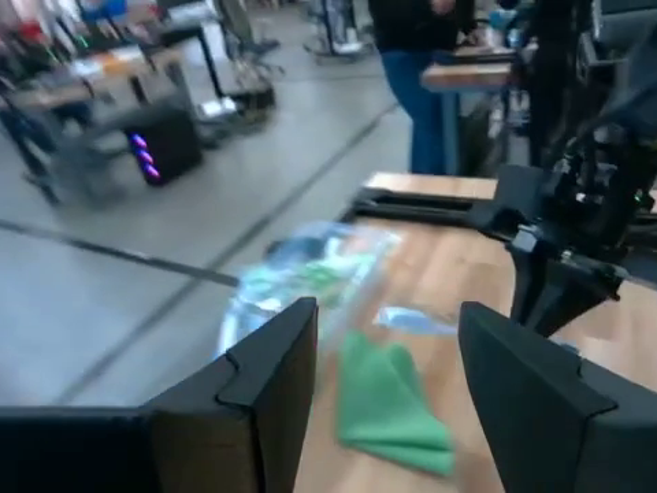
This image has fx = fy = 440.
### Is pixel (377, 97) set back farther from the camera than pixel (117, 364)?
Yes.

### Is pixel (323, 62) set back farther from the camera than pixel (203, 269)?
Yes.

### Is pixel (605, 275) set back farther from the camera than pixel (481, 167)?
No.

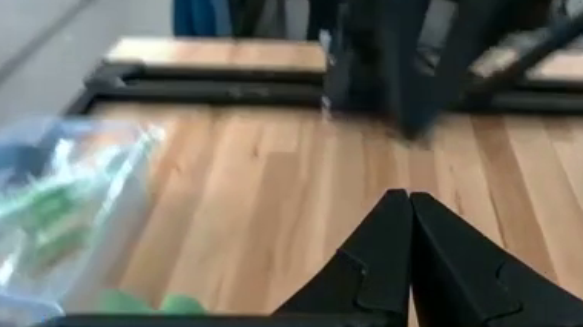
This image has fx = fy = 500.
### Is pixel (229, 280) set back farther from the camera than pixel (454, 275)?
Yes.

